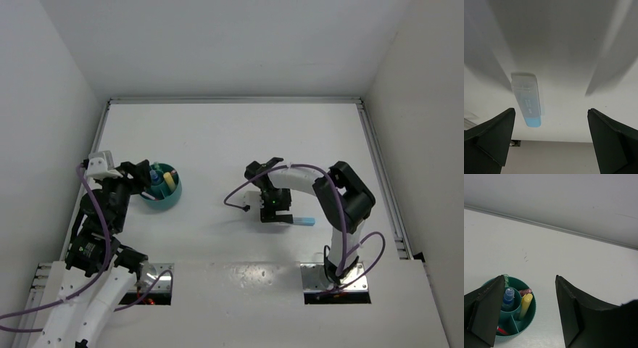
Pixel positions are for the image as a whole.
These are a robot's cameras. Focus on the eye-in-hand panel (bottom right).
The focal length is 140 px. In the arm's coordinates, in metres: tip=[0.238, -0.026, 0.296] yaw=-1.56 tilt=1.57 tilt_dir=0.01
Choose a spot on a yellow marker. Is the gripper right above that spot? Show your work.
Yellow marker: pixel (526, 304)
Where the gripper would land: (501, 335)
Error right in the image ≈ 0.038 m
Error up in the image ≈ 0.048 m
Image right, in the arm's axes = (cos(yaw), sin(yaw)) = (cos(-1.56), sin(-1.56)) = (0.011, -1.000)
Image up, in the arm's axes = (-sin(yaw), cos(yaw)) = (1.000, 0.011)
Move = error right × image right + error up × image up = 0.038 × (0.011, -1.000) + 0.048 × (1.000, 0.011) = (0.048, -0.037) m
Goal = tip + move = (0.238, -0.026) + (0.048, -0.037) = (0.286, -0.063) m
Distance to move = √(0.048² + (-0.037)²) = 0.061 m
Lined up (within 0.02 m)? 0.061 ≥ 0.02, so no
